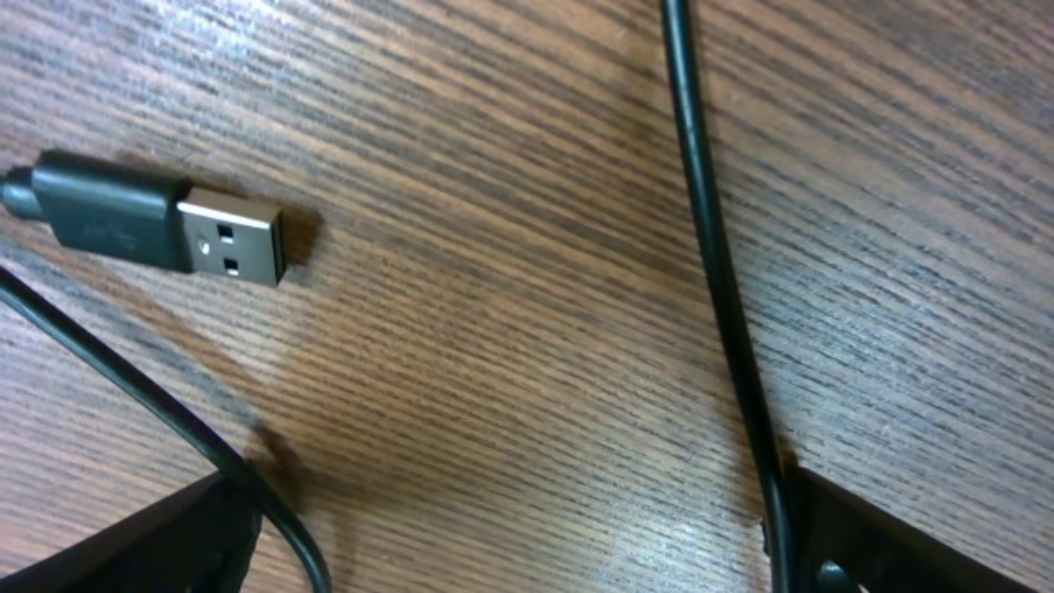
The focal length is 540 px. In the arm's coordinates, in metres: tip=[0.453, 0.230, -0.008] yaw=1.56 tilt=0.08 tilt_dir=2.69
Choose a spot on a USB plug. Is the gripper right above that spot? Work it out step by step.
USB plug: at (129, 213)
Going straight down, the gripper lands at: (520, 486)
Error right in the picture ≈ -0.054 m
Error up in the picture ≈ 0.051 m
Picture right, in the arm's axes = (cos(yaw), sin(yaw)) = (cos(1.56), sin(1.56)) = (0.011, 1.000)
Picture up, in the arm's axes = (-sin(yaw), cos(yaw)) = (-1.000, 0.011)
Move = error right × picture right + error up × picture up = -0.054 × (0.011, 1.000) + 0.051 × (-1.000, 0.011) = (-0.052, -0.053) m
Target = tip + move = (0.453, 0.230) + (-0.052, -0.053) = (0.401, 0.177) m
Length of the move = √((-0.052)² + (-0.053)²) = 0.074 m
Lined up (within 0.02 m)? 0.074 ≥ 0.02, so no
